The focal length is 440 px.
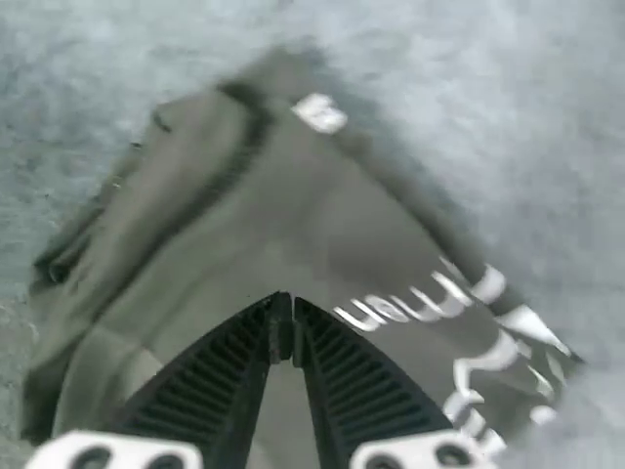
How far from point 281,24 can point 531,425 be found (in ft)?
0.63

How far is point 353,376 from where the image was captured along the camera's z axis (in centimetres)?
9.7

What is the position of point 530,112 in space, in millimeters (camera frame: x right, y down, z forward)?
(69, -40, 146)

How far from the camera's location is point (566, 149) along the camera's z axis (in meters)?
0.15

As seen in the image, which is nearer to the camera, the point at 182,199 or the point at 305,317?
the point at 305,317

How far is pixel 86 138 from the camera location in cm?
14.8

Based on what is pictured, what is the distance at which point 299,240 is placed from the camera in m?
0.16

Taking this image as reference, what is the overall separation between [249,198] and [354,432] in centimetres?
9.0

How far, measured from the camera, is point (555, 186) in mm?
155

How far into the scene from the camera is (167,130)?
14.8 centimetres

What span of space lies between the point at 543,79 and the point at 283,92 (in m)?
0.08

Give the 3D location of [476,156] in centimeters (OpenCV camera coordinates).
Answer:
(5.3, -2.7, 15.1)

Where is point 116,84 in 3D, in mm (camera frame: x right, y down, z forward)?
(-66, -48, 142)

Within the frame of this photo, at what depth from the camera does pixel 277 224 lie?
0.15 meters

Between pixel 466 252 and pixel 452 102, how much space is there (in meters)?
0.05

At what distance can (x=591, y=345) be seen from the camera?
0.18 metres

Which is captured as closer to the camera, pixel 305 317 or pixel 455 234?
pixel 305 317

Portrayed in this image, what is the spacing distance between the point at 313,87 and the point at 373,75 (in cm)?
1.9

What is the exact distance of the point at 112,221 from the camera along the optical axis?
15.6 cm

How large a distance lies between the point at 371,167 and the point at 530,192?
0.06 m

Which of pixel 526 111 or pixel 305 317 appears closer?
pixel 305 317
